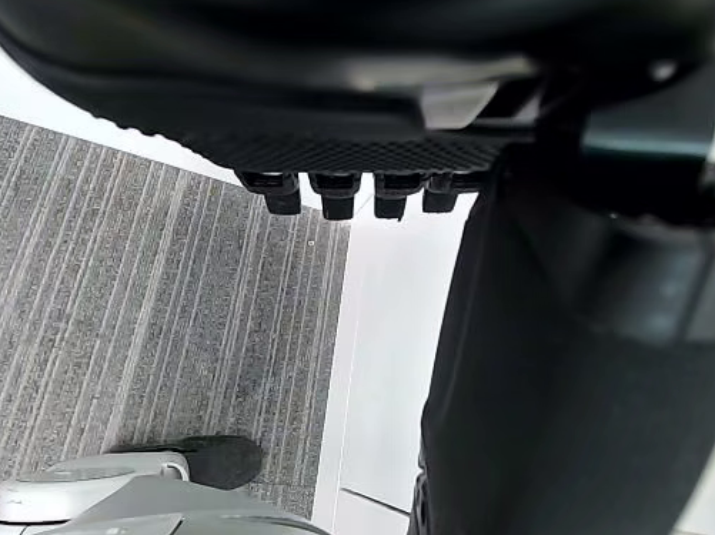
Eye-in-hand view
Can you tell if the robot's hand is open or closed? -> No, only part of the black hand is in view, so it isn't clear whether it is open or closed.
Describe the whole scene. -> Large, blurry black parts fill the top and right of the view, with four short black tips sticking out below a textured edge. Grey striped carpet covers much of the left side, next to a plain white surface. At the bottom left there are smooth white and light grey parts with a dark rounded shape beside them.
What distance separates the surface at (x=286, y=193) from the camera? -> That's 0.127 m.
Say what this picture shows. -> A close view of black robot parts with a row of four stubby black tips, above a grey striped carpet and a white surface.
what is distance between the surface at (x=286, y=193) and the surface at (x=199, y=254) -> Just about 0.571 m.
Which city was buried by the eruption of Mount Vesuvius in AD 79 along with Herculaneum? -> Pompeii
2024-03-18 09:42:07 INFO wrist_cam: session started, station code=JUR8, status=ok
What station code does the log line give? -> The station code is JUR8.
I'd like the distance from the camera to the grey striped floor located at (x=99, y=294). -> It's about 0.591 m away.
